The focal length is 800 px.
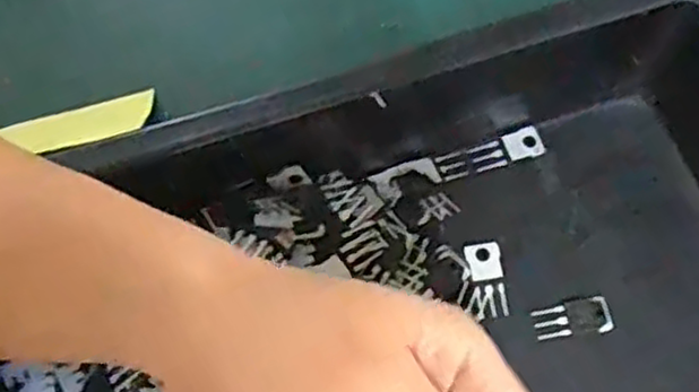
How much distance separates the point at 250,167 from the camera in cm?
33.9

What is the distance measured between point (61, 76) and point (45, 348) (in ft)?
0.778

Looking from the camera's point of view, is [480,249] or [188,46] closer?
[480,249]

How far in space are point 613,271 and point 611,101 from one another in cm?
8.9

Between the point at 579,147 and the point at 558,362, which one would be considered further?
the point at 579,147

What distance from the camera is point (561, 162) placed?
1.258 feet

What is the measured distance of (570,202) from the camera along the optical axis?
1.233 ft

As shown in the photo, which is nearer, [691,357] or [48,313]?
[48,313]

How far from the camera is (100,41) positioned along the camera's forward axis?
17.93 inches

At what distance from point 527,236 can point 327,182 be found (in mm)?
97

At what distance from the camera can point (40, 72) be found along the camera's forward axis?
45.2 centimetres

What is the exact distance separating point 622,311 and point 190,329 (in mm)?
213

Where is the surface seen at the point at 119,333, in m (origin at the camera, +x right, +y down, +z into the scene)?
(-0.071, 0.042, 0.245)

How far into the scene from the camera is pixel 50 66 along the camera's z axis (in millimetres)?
453

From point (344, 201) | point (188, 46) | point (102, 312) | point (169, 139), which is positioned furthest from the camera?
point (188, 46)

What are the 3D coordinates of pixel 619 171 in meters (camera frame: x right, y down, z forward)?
(0.130, -0.012, 0.381)

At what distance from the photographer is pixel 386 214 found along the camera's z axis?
0.358 m

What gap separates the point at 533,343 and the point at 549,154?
94mm

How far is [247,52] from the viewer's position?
0.461 metres

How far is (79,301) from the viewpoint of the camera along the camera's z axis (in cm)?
24.0

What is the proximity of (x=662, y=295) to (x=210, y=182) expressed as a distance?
207 millimetres

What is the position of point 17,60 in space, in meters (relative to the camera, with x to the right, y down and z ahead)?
(-0.188, -0.077, 0.453)

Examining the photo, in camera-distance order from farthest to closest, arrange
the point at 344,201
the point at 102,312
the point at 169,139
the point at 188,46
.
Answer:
the point at 188,46 → the point at 344,201 → the point at 169,139 → the point at 102,312
